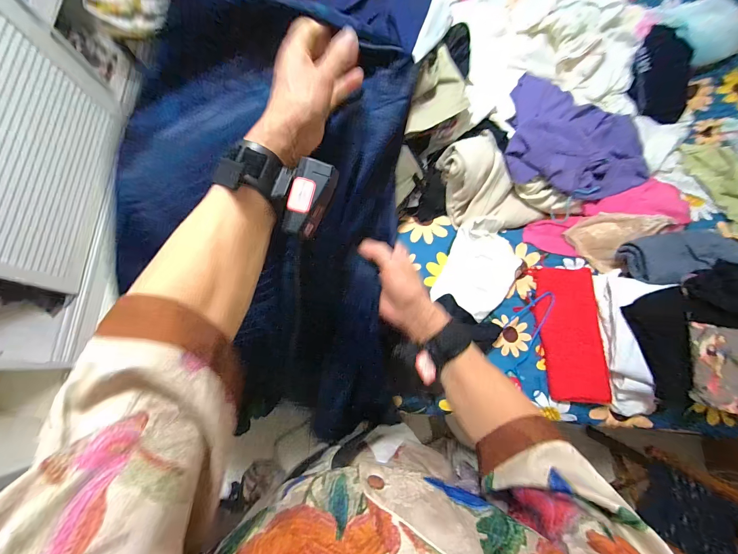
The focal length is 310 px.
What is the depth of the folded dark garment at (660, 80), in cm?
94.6
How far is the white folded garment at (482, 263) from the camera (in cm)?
86.0
